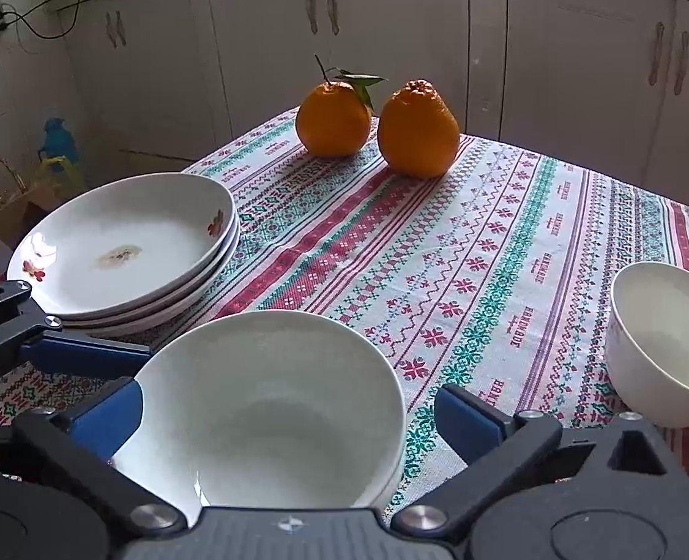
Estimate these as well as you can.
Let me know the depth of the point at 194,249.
13.0in.
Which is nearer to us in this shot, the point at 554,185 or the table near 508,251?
The table near 508,251.
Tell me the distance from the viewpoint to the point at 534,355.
10.5in.
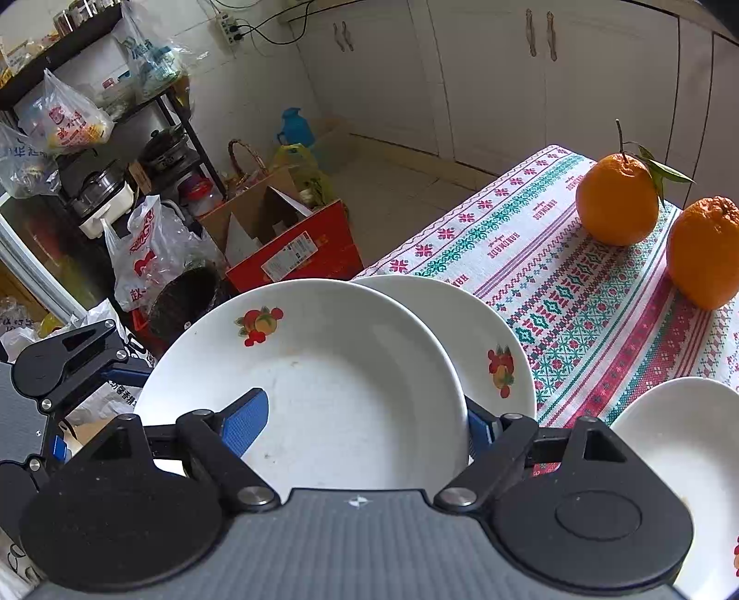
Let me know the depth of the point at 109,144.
41.4in.
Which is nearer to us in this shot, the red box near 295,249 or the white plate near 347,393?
The white plate.
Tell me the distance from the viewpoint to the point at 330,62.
49.5in.
